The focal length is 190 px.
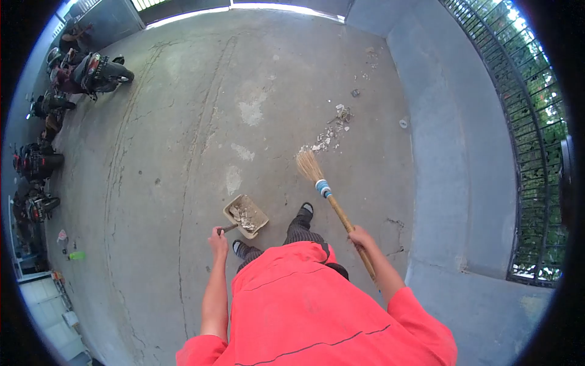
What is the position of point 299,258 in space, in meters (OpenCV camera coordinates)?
(0.031, 0.191, 0.459)

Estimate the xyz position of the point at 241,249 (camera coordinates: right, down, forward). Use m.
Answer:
(-0.327, 0.462, 1.246)

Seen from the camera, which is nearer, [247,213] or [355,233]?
[355,233]

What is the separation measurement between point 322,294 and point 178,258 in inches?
55.83

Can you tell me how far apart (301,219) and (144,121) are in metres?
1.67

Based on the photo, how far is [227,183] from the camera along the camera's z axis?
4.454 feet

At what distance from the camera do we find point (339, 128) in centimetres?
148.0

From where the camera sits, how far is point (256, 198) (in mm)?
1346

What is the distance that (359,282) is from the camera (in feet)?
4.23

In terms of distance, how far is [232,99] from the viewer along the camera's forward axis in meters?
1.41

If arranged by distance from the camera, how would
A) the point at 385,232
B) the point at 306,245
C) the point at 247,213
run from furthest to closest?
the point at 385,232
the point at 247,213
the point at 306,245

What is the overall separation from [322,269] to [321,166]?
111.8 centimetres

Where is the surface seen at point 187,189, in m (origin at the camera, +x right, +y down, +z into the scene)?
(-0.776, 0.040, 1.313)

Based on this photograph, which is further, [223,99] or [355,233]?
[223,99]

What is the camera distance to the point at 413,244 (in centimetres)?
134.2

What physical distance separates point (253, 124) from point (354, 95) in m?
0.96

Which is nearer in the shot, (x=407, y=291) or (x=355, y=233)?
(x=407, y=291)

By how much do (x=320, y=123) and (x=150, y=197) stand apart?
1.55 m

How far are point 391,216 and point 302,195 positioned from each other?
826 mm

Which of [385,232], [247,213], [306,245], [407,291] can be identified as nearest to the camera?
[407,291]

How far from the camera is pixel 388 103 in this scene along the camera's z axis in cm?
155.3

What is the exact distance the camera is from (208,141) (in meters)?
1.38

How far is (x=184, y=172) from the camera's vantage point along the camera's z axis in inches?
51.59
